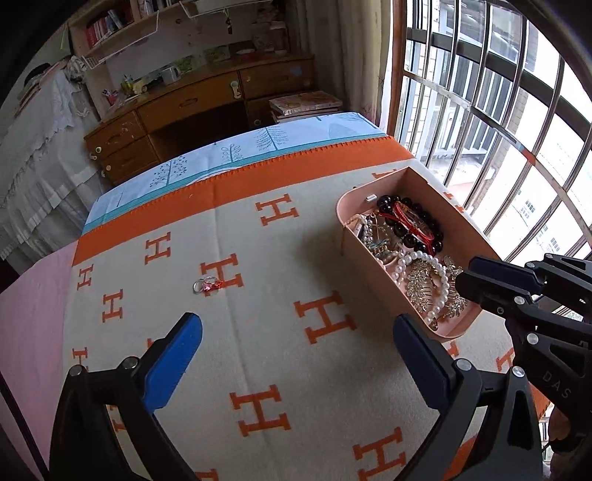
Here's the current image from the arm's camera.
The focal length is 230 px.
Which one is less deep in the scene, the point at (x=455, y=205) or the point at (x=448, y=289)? the point at (x=448, y=289)
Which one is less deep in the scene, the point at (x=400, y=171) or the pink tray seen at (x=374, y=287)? the pink tray seen at (x=374, y=287)
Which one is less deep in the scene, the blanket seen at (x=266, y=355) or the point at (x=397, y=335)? the point at (x=397, y=335)
